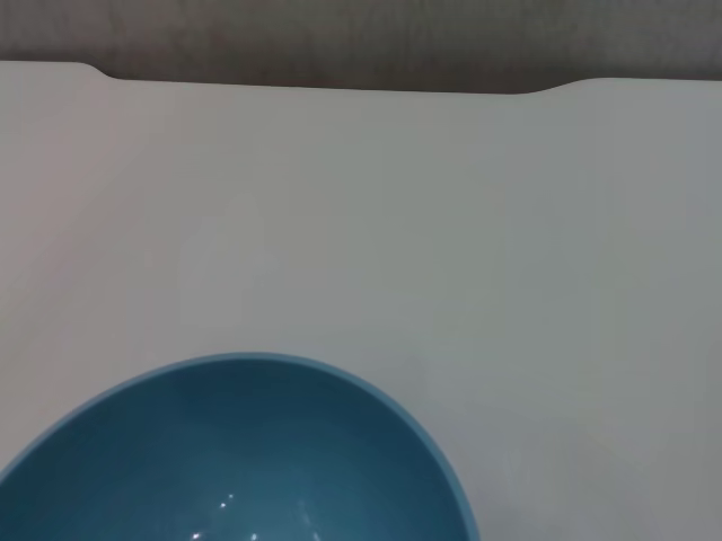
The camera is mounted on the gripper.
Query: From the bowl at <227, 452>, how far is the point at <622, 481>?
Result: 5.8 inches
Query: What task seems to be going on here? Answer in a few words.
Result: Possibly reaching for a blue bowl
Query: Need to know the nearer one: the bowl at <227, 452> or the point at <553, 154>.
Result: The bowl at <227, 452>, by the look of it.
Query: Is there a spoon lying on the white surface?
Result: No, there is no spoon on the white surface.
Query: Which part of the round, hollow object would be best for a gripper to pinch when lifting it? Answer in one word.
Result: Rim
